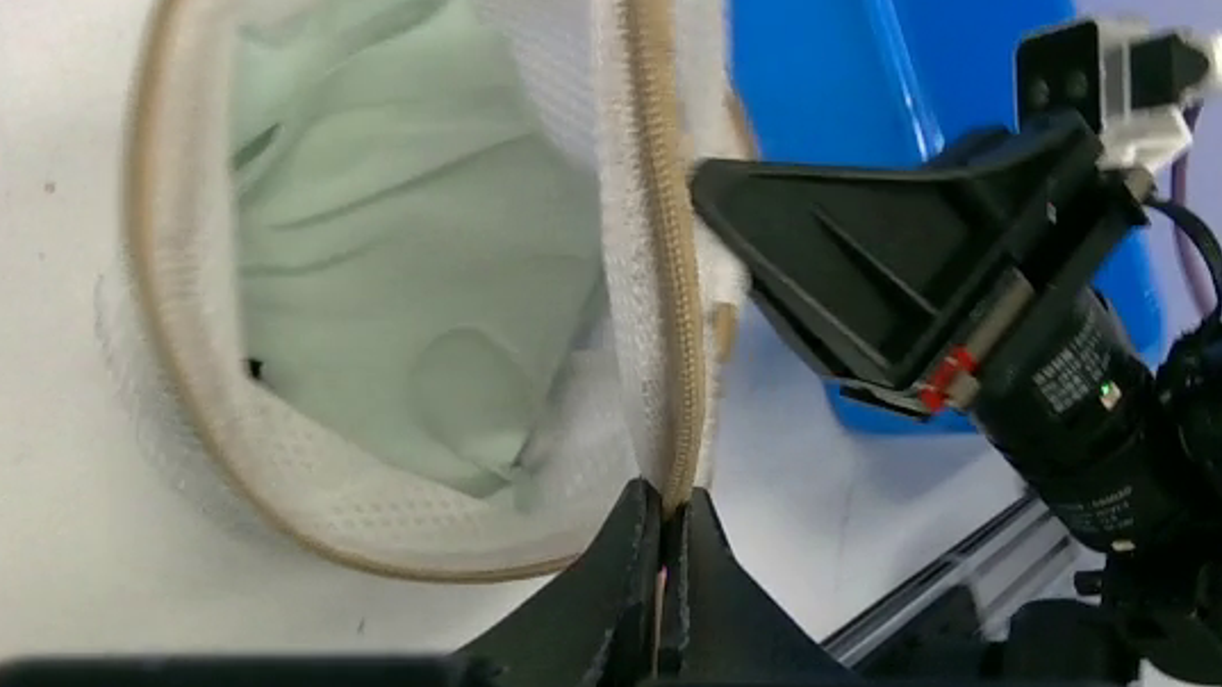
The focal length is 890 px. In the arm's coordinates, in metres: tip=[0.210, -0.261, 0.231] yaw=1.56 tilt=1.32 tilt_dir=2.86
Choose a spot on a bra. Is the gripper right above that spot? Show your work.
Bra: at (383, 253)
Going straight down, the gripper lands at: (212, 586)
Error right in the image ≈ 0.016 m
Error up in the image ≈ 0.109 m
Image right, in the arm's axes = (cos(yaw), sin(yaw)) = (cos(1.56), sin(1.56)) = (0.011, 1.000)
Image up, in the arm's axes = (-sin(yaw), cos(yaw)) = (-1.000, 0.011)
Move = error right * image right + error up * image up = 0.016 * (0.011, 1.000) + 0.109 * (-1.000, 0.011) = (-0.109, 0.017) m
Goal = tip + move = (0.210, -0.261) + (-0.109, 0.017) = (0.101, -0.244) m
Length of the move = sqrt((-0.109)^2 + 0.017^2) = 0.110 m
Lined up (within 0.02 m)? 0.110 >= 0.02, so no
